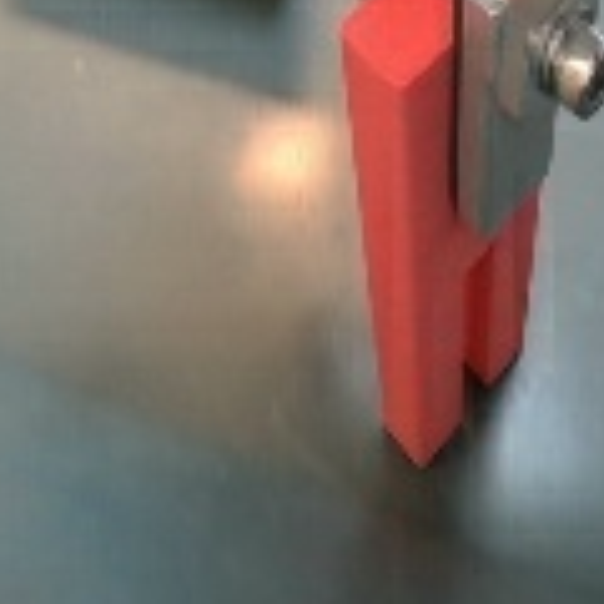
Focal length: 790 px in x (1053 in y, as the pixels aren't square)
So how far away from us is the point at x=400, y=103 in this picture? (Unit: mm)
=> 122 millimetres
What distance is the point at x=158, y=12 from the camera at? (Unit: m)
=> 0.272 metres
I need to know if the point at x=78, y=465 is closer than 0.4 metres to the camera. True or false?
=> true
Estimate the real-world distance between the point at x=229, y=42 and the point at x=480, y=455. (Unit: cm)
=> 13.4 centimetres
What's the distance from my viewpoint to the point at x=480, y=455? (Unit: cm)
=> 19.7 centimetres
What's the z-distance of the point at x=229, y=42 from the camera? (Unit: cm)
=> 26.4 centimetres
